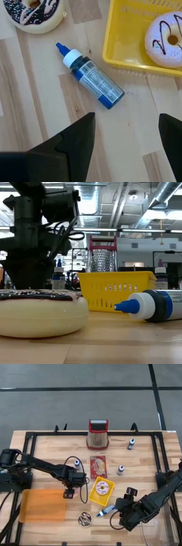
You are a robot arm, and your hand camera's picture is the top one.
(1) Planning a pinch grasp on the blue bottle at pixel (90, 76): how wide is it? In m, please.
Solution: 0.033 m.
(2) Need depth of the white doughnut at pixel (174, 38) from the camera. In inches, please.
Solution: 9.6 in.
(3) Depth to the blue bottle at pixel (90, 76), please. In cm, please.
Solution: 22.0 cm.
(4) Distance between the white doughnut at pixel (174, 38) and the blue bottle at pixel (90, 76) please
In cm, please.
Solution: 13.8 cm.
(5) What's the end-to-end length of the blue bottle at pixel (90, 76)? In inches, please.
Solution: 4.8 in.
